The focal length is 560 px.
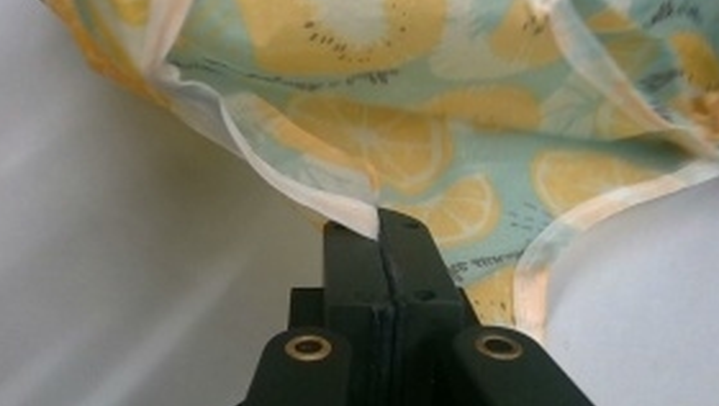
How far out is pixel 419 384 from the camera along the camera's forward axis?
3.13 inches

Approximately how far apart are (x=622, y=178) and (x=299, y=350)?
0.148m

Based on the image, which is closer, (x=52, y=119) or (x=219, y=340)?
(x=219, y=340)

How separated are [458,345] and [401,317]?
0.010 meters

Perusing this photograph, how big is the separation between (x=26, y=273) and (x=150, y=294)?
0.030 m

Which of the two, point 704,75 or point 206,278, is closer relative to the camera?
point 206,278

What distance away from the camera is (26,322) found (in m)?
0.123

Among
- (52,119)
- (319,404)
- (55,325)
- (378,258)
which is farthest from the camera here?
(52,119)

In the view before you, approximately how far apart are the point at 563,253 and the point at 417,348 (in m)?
0.101

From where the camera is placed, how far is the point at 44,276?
0.129 metres

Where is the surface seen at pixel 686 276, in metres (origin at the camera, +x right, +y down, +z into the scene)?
(0.099, 0.022, 0.175)

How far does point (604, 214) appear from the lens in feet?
0.574

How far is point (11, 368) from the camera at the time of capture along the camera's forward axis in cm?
11.6

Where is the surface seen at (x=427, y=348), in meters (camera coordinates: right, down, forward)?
(0.009, 0.021, 0.079)

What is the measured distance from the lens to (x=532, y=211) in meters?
0.165

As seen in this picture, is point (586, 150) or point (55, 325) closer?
point (55, 325)

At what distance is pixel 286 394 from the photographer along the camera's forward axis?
0.198 ft

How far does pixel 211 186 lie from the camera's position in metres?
0.154

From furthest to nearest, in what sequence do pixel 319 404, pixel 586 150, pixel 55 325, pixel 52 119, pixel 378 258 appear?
pixel 586 150
pixel 52 119
pixel 55 325
pixel 378 258
pixel 319 404

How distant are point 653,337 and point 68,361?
0.153 m

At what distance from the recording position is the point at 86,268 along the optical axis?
13.3cm

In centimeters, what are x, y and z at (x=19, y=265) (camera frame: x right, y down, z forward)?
(-8.3, 1.5, 12.9)

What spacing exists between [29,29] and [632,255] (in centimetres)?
20.0
